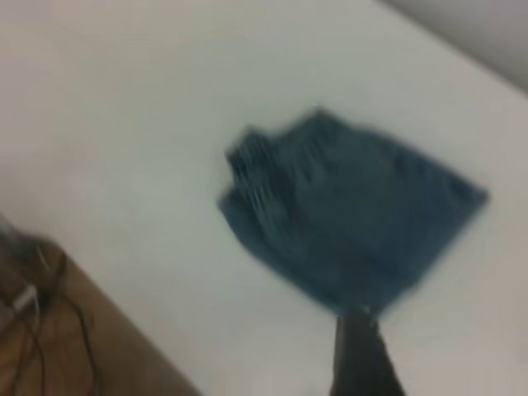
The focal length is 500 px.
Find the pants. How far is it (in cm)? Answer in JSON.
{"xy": [355, 223], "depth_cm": 60.8}
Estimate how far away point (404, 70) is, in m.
0.686
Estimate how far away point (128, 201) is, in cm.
64.7
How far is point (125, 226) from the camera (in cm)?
63.5
